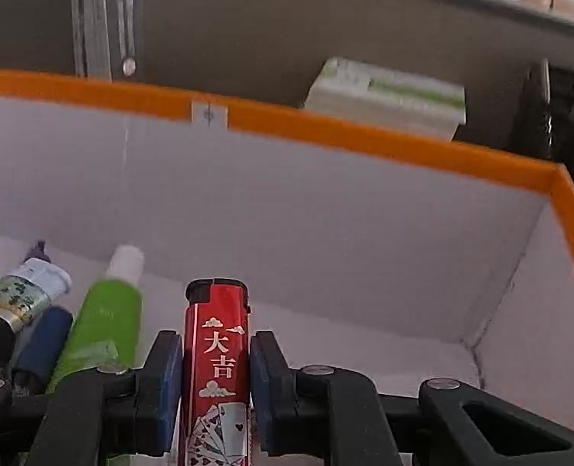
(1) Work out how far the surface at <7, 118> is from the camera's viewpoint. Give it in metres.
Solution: 0.236 metres
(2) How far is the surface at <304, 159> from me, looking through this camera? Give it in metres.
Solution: 0.220 metres
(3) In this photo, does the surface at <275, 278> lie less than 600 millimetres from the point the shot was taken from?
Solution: yes
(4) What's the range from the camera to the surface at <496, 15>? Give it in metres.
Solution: 0.322 metres
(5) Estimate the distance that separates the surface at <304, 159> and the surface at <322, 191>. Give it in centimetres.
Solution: 1.5 centimetres
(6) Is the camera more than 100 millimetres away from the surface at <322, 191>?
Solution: yes
